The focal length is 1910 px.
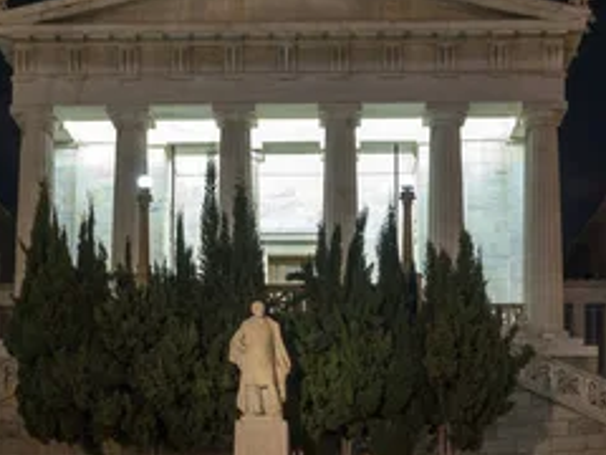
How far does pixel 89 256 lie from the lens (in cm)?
4395

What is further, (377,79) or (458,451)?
(377,79)

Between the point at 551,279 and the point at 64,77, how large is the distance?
676 inches

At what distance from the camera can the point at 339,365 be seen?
4180 cm

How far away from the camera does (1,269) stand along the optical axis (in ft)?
243

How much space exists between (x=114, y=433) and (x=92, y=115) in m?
21.3

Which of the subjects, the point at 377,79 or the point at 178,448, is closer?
the point at 178,448

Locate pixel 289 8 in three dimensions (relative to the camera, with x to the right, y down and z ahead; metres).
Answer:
(-0.45, -7.13, 62.03)

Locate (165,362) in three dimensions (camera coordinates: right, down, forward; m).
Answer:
(-3.04, 2.98, 42.29)

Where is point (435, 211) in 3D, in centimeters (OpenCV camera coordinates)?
(428, -53, 6157)

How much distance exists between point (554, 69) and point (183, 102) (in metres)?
12.1

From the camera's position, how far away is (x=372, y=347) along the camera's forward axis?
138ft

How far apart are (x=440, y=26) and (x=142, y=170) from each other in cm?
1079

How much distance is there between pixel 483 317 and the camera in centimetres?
4355

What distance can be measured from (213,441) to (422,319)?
18.0ft

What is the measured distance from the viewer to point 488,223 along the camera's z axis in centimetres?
6765

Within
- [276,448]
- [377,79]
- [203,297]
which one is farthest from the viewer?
[377,79]

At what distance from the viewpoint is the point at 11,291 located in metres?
68.3

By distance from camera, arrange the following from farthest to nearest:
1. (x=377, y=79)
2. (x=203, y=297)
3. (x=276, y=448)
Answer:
1. (x=377, y=79)
2. (x=203, y=297)
3. (x=276, y=448)

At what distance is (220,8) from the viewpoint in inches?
2449

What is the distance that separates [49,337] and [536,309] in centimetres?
2165

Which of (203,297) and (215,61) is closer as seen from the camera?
(203,297)

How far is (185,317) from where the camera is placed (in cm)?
4268
